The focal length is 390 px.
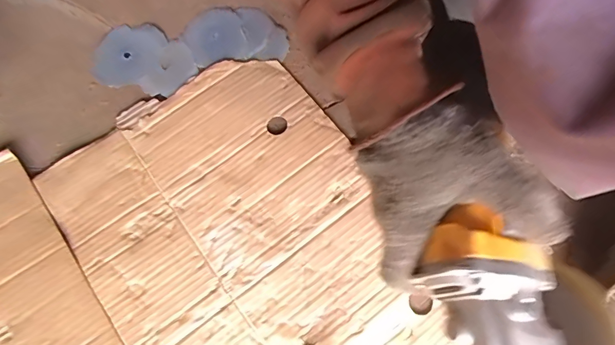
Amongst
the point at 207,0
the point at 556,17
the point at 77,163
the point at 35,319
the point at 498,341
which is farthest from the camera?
the point at 207,0

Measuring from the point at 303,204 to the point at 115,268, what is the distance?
0.216m

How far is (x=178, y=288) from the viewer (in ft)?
1.386

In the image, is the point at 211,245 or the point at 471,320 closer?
the point at 471,320

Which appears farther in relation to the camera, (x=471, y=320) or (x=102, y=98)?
(x=102, y=98)

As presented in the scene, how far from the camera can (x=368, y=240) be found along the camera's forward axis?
0.441m

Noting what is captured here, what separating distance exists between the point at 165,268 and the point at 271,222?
0.126 meters

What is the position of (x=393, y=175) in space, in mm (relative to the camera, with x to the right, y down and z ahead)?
(56, 2, 254)

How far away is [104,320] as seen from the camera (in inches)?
15.98

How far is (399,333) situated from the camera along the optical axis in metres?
0.413

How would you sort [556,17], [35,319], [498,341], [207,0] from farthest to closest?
[207,0] → [35,319] → [498,341] → [556,17]

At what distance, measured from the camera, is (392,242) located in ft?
0.857

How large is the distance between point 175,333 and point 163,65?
329 millimetres

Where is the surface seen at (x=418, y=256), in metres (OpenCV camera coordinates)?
(0.074, 0.056, 0.259)

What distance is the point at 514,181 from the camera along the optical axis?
0.739 ft

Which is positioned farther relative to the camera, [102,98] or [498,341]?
[102,98]

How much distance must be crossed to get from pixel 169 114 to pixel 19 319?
0.881ft

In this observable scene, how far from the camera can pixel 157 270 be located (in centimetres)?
42.8

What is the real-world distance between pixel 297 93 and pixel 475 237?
32.0 centimetres

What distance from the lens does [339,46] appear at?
0.830 feet

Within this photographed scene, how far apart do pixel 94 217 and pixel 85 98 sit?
0.519 feet

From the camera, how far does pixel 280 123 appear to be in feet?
1.604

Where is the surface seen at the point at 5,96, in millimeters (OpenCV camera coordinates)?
(-374, -94, 484)
